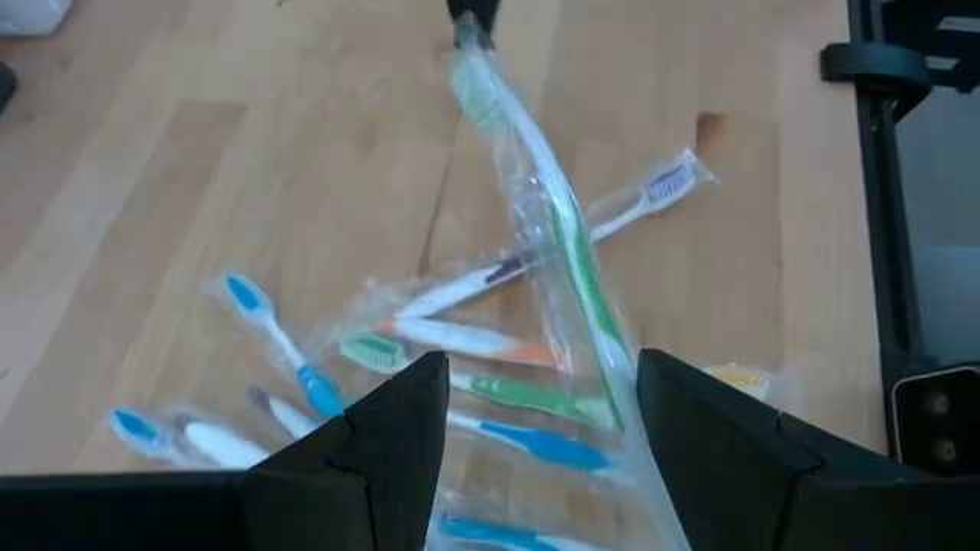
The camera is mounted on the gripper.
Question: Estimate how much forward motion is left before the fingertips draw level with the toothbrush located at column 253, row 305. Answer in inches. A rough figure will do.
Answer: ~6 inches

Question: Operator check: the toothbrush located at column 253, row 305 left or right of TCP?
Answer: left

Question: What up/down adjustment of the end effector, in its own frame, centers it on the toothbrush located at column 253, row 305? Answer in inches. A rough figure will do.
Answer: down: 2 inches

